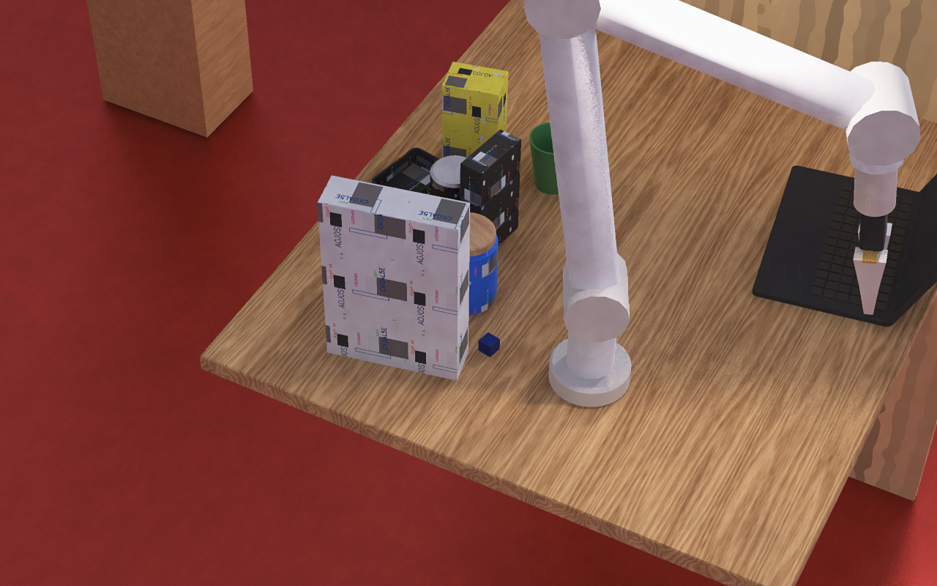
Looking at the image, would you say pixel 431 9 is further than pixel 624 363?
Yes

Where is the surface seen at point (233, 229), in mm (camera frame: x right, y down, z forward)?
(-535, -144, 4154)

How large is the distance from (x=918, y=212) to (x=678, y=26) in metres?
0.84

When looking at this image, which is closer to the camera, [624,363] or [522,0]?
[624,363]

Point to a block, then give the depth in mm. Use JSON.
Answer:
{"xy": [489, 344], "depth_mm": 2613}

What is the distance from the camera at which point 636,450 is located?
2.50m

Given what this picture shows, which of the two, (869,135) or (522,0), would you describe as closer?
(869,135)

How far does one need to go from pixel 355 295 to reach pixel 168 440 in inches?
50.85

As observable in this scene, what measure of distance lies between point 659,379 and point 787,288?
0.879 ft

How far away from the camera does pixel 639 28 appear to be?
2.13m

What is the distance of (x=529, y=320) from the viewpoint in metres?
2.68

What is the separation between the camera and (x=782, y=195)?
2865mm

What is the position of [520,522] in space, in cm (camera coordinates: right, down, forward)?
(10.0, 44.7, 356.1)

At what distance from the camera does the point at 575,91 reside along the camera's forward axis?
7.205 feet

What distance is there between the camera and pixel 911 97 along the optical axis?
2239mm

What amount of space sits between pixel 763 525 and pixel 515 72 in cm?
101.4

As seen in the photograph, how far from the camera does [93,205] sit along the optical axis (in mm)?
4209

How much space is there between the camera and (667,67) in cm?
311.3
